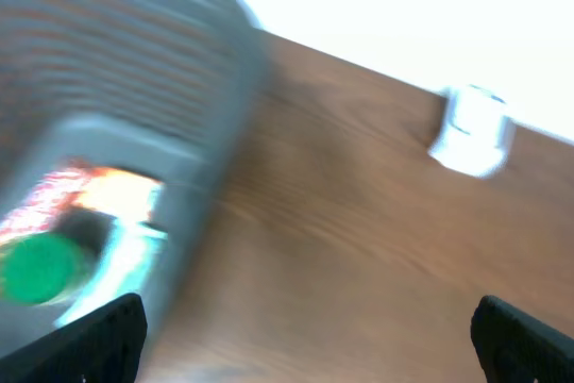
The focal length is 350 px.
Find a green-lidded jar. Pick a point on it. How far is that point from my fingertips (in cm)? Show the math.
Where the fingertips would meet: pixel (303, 314), depth: about 9.5 cm
Green-lidded jar: pixel (43, 267), depth: about 32.3 cm
Ahead = object depth - fingertip depth = 32.3 - 9.5 = 22.8 cm
Right of the fingertips: about -24.8 cm
Down from the fingertips: about 3.7 cm
Distance = sqrt(ahead^2 + right^2 + down^2) = sqrt(22.8^2 + (-24.8)^2 + 3.7^2) = 33.9 cm
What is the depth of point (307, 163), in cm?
55.5
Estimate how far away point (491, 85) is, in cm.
59.1
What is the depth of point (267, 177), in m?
0.533
